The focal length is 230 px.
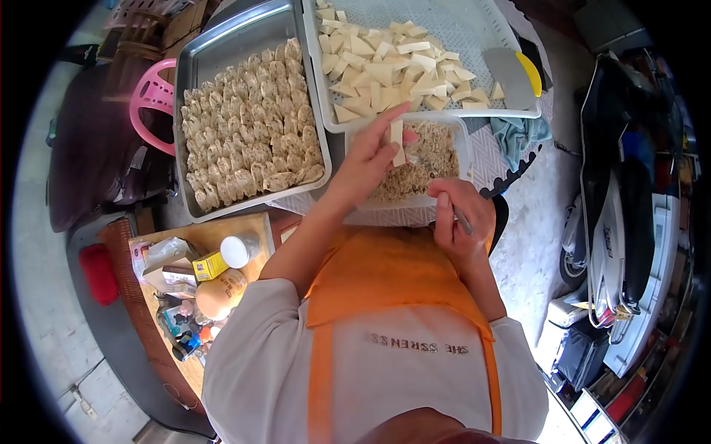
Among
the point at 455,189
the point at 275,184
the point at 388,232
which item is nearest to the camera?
the point at 455,189

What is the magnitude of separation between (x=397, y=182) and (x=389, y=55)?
0.24 m

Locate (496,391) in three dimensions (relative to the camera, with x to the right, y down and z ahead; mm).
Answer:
(137, 158, 155)

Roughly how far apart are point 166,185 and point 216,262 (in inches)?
41.14

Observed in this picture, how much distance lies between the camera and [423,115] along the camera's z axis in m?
0.33

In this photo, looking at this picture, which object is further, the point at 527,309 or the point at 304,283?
the point at 527,309

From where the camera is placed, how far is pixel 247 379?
140 mm

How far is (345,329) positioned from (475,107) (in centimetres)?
43.6

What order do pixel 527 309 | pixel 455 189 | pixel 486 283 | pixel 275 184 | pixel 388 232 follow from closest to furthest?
pixel 455 189 → pixel 486 283 → pixel 275 184 → pixel 388 232 → pixel 527 309

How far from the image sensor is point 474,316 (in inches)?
8.44

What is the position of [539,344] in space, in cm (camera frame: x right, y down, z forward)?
(133.0, 82.3, 112.8)

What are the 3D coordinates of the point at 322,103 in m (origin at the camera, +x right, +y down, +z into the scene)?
(-0.064, -0.222, 0.339)

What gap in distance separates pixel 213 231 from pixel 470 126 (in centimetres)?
72.1

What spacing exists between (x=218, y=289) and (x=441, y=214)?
535mm

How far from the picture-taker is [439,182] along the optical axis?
233mm

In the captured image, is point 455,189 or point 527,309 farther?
point 527,309

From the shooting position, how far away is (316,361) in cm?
17.2

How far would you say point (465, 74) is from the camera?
1.081ft

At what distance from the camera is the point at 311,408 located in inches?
5.13

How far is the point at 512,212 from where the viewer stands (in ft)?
3.50

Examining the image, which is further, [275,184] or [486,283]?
[275,184]

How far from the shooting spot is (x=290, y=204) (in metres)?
0.43

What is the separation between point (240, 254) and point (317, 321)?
37.4 cm
